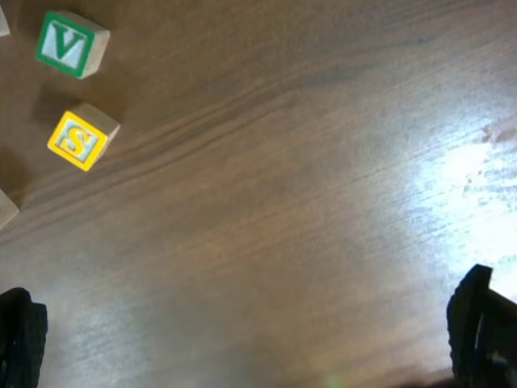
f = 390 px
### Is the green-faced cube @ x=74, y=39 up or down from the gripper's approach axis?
To aim directly at the green-faced cube @ x=74, y=39, the end effector must shift, in its own frame, up.

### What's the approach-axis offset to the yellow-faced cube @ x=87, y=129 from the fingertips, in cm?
About 16.5 centimetres, forward only.

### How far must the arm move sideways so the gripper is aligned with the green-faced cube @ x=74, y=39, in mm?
Roughly 91 millimetres to the left for the green-faced cube @ x=74, y=39.

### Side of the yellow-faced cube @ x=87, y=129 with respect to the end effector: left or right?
The answer is left.

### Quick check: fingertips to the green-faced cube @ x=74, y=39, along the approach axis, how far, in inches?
6.6 inches along the approach axis.

